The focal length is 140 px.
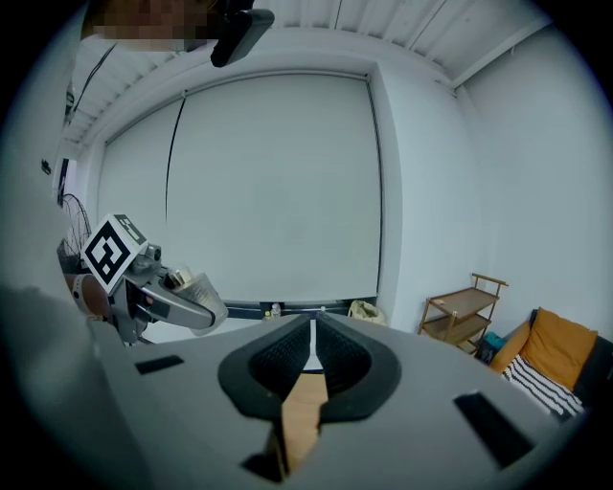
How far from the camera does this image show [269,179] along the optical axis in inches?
36.94

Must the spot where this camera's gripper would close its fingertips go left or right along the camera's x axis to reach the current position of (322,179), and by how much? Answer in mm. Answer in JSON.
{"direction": "right", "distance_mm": 108}

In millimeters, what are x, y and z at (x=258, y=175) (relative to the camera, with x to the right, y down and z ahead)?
(-347, -472, 931)

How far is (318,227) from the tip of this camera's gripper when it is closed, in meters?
0.899

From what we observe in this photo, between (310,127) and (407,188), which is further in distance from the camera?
(310,127)

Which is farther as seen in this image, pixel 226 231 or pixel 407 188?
pixel 226 231

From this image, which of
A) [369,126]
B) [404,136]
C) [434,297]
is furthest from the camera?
[369,126]

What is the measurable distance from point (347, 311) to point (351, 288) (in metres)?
0.309

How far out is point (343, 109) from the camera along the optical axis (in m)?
0.917

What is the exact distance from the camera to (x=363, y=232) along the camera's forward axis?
1.012m

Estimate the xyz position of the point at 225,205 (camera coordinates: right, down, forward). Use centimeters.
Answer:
(-58.5, -26.9, 93.4)

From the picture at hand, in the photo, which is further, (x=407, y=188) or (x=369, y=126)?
(x=369, y=126)

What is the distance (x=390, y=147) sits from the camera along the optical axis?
848 mm

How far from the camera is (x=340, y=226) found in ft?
3.269

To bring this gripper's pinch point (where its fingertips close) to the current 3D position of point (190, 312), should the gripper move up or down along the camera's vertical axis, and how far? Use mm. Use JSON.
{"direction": "down", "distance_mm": 27}

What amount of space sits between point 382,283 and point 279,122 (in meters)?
1.469

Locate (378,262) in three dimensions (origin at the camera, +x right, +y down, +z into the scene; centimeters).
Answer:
(54.7, 15.2, 104.7)

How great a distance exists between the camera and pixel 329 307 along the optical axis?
1243 millimetres

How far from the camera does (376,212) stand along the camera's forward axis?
39.66 inches

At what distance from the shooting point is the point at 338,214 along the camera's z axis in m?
0.989

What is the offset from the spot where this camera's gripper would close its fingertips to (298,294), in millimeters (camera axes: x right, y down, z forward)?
(-62, 320, 911)

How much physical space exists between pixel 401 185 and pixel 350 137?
0.542 m

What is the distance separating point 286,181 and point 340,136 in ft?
1.796

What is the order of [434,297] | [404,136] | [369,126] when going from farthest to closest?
[369,126], [434,297], [404,136]

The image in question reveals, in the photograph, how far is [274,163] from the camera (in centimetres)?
93.0

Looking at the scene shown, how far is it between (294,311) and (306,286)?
1.178 ft

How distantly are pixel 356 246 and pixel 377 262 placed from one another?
223mm
